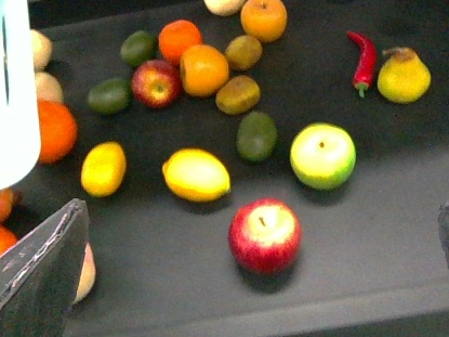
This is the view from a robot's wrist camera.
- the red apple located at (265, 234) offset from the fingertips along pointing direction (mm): 271
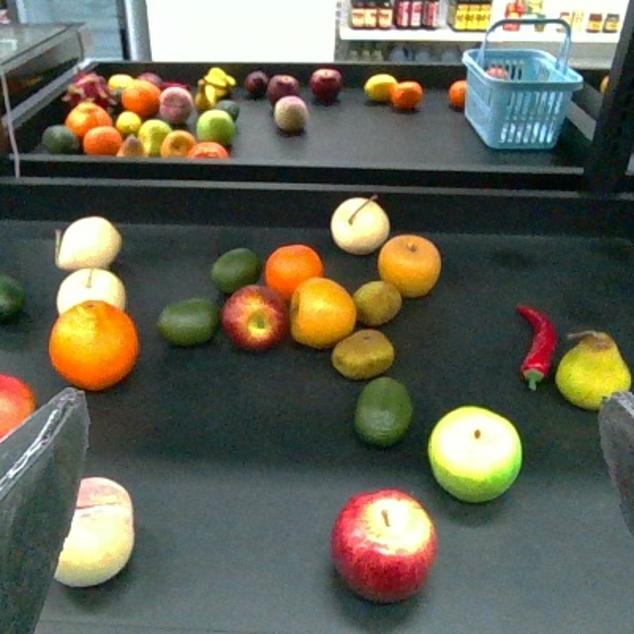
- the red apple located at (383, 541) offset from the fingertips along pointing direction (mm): 242
